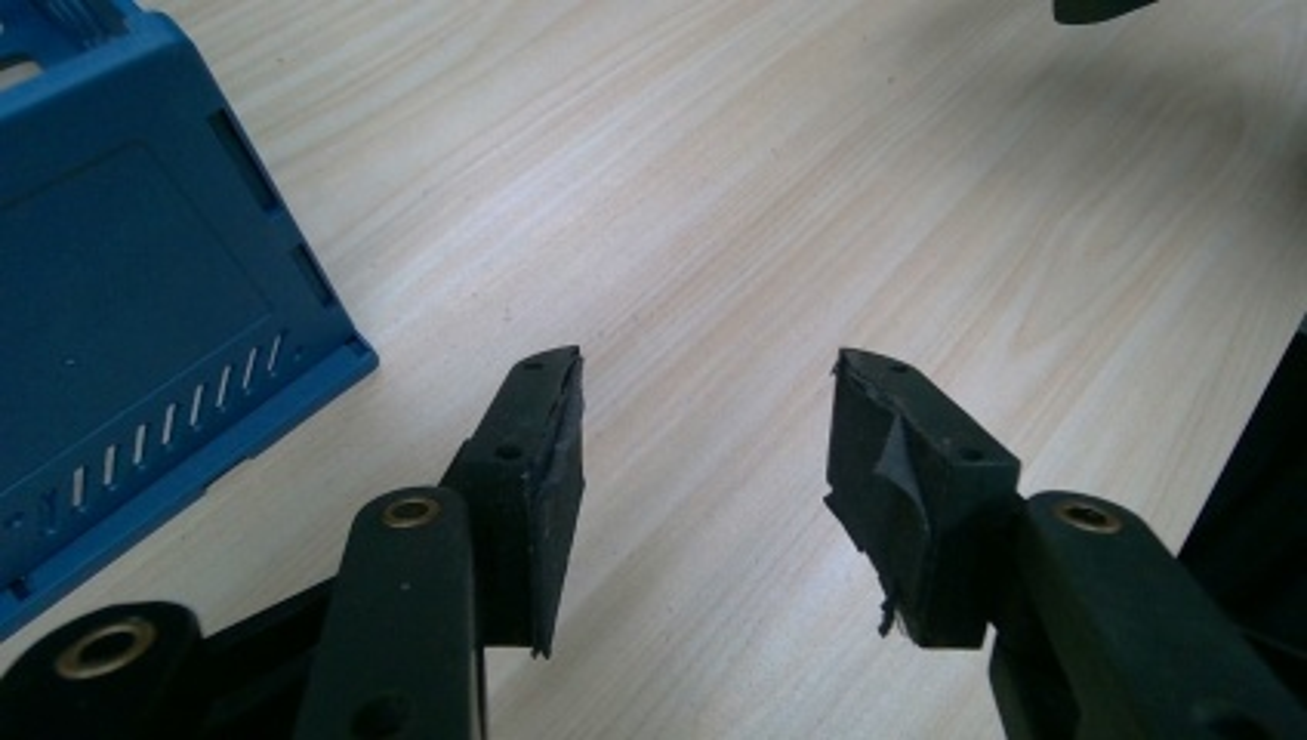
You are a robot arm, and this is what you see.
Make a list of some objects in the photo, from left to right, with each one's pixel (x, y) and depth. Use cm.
black plastic part: [124, 670]; 6.4 cm
blue plastic crate: [167, 319]; 12.3 cm
black plastic part: [399, 649]; 6.4 cm
black plastic part: [519, 476]; 8.9 cm
black plastic part: [920, 488]; 9.7 cm
black plastic part: [1145, 649]; 6.4 cm

